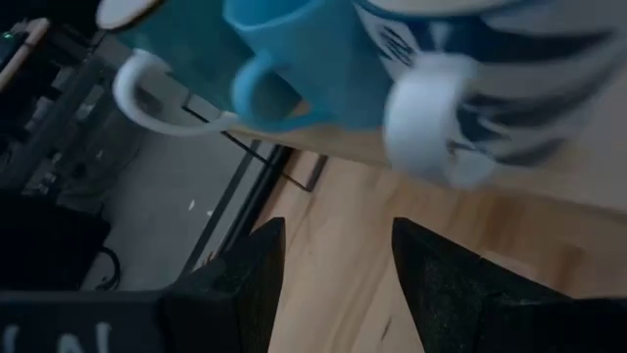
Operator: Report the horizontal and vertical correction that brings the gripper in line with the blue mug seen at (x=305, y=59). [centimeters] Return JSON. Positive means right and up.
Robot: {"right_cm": -2, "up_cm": 6}
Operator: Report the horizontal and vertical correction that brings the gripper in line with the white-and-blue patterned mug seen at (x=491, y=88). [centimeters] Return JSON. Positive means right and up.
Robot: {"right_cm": 4, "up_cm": 5}
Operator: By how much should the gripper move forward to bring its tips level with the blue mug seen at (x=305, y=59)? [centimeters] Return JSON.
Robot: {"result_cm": 5}
